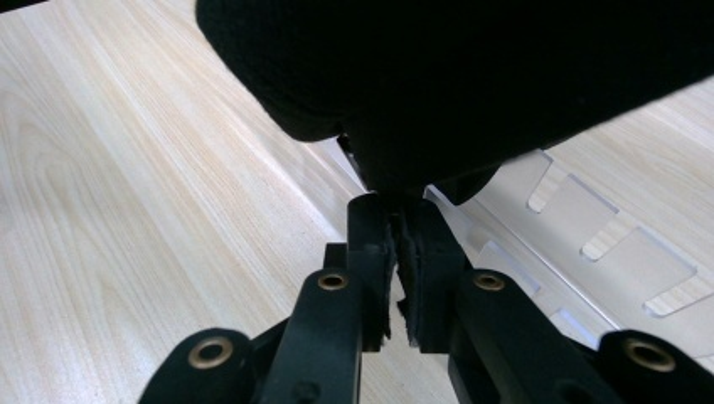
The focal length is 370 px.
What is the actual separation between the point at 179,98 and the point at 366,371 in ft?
0.814

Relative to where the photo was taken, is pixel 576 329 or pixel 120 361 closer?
pixel 120 361

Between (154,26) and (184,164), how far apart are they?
0.571ft

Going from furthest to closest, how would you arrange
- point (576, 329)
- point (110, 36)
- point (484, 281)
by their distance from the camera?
point (110, 36), point (576, 329), point (484, 281)

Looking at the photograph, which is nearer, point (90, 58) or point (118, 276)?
point (118, 276)

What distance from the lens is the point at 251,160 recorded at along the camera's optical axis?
0.265 meters

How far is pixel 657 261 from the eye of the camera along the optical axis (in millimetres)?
199

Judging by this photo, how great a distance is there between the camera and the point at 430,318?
82 mm

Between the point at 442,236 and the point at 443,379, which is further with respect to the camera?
the point at 443,379

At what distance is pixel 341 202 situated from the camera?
25.1cm

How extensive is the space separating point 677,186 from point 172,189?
375 mm

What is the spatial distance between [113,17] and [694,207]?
0.518 m

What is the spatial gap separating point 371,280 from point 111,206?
0.742ft

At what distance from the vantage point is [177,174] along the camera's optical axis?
0.836ft

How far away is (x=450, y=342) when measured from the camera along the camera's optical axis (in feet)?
0.269

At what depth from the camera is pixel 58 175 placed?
24.8 centimetres

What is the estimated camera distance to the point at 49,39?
1.053ft

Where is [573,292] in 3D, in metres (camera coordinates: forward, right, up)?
(0.225, 0.134, -0.056)

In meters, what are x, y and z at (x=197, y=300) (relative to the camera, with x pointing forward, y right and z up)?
(0.210, -0.091, -0.057)

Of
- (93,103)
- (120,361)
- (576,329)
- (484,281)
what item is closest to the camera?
(484,281)

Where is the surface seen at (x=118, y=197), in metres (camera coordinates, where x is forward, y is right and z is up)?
(0.241, -0.158, 0.003)

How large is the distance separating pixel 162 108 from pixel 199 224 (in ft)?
0.376

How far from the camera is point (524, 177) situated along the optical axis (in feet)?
0.745
